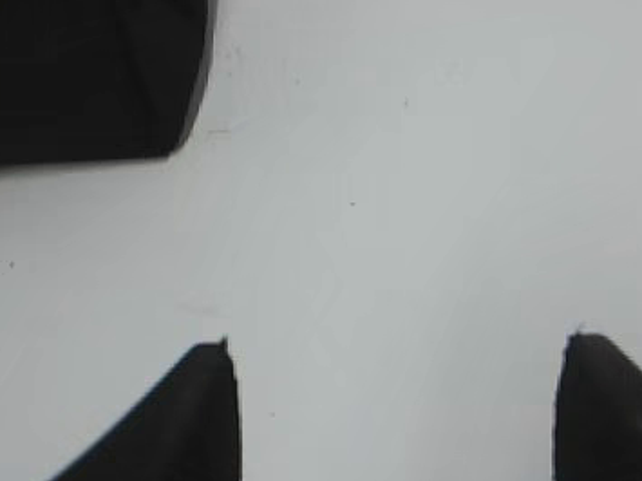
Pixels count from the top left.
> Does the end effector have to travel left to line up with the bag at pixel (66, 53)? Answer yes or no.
Yes
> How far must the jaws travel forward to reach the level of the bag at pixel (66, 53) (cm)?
27.4
